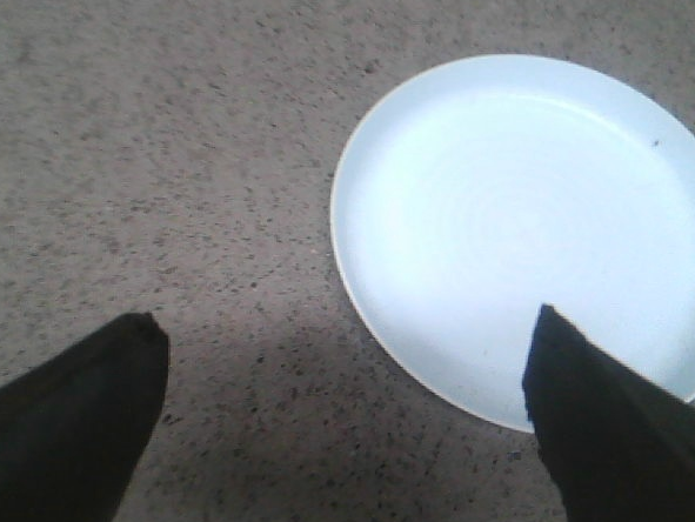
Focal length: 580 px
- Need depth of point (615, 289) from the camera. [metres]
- 0.258 m
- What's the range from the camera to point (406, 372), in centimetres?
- 24.1 cm
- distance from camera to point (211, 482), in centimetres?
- 22.1 cm
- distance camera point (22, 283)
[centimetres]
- 24.6 cm
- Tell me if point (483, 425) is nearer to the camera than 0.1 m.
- no
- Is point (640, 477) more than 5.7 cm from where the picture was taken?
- yes
